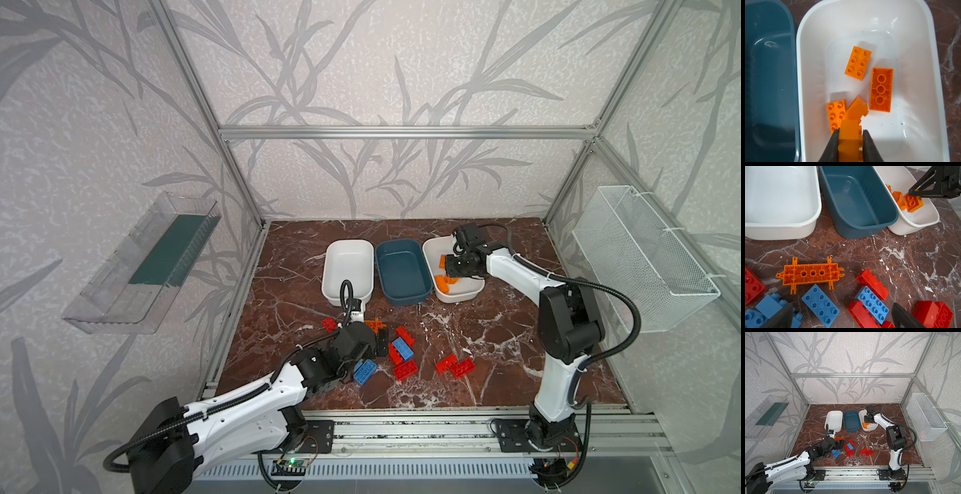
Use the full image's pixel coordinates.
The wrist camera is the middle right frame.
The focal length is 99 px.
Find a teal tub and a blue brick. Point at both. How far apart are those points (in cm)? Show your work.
Teal tub: at (857, 232), depth: about 21.6 cm
Blue brick: at (820, 306), depth: about 16.9 cm
Gap in the image plane: about 14.3 cm
Depth gap = 21.6 - 16.9 = 4.7 cm
Total distance = sqrt(gap in the image plane^2 + depth gap^2) = sqrt(14.3^2 + 4.7^2) = 15.1 cm
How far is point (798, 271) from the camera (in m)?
0.18
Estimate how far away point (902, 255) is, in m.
0.29
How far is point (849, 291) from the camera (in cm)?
21.1
